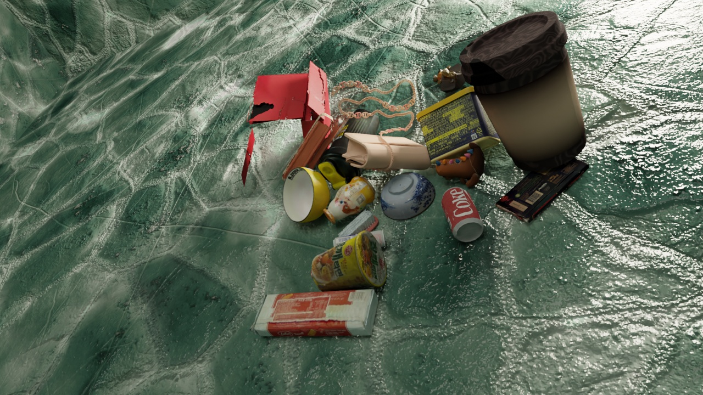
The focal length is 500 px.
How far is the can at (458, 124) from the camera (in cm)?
97.1
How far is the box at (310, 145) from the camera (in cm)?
112.8
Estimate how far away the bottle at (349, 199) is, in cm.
102.1
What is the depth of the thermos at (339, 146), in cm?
112.6
